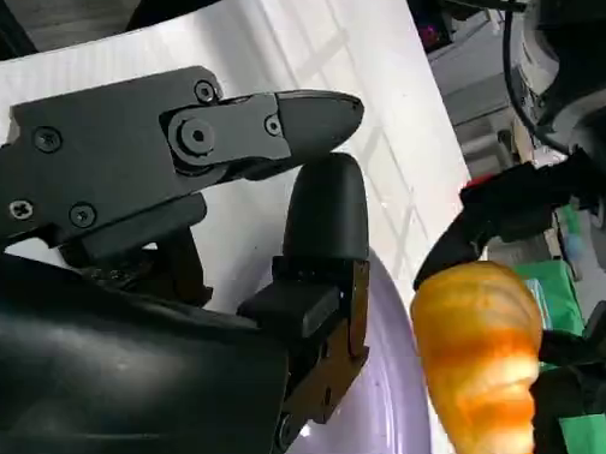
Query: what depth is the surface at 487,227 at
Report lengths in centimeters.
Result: 21.2 cm
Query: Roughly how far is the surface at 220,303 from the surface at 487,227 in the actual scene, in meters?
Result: 0.124 m
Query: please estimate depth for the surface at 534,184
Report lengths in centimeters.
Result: 20.9 cm
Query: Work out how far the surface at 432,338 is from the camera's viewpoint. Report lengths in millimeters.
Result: 180 mm
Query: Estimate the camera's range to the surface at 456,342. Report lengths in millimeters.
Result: 172 mm
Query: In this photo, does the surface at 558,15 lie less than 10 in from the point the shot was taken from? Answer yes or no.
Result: yes
